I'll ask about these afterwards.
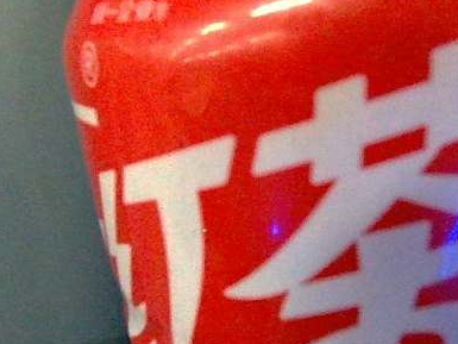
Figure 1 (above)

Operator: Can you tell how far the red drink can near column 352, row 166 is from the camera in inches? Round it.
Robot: 3 inches.
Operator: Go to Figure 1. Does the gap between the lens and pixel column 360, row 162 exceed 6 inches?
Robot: No.
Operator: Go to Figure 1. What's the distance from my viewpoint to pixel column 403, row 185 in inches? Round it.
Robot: 3 inches.
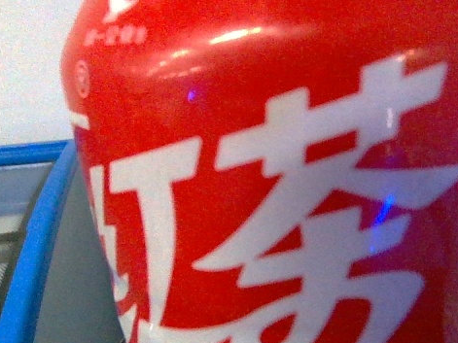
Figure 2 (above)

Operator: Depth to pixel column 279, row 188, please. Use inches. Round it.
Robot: 3 inches.
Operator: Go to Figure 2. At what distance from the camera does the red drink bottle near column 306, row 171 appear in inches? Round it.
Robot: 3 inches.
